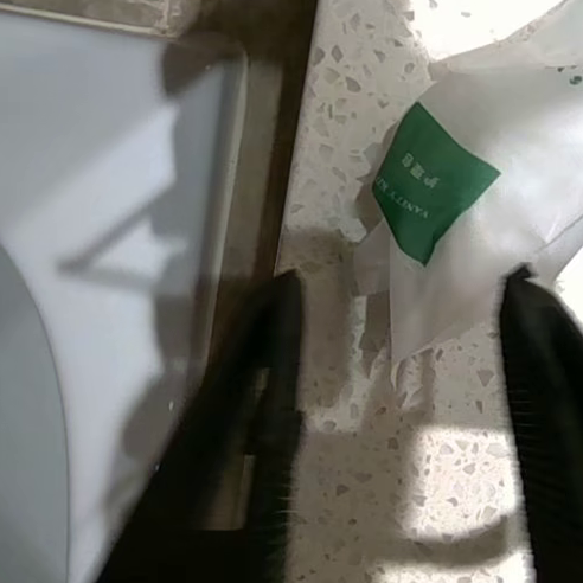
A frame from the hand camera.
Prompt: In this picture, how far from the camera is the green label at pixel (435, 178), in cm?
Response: 16.4 cm from the camera.

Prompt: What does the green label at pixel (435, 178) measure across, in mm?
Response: Approximately 21 mm.

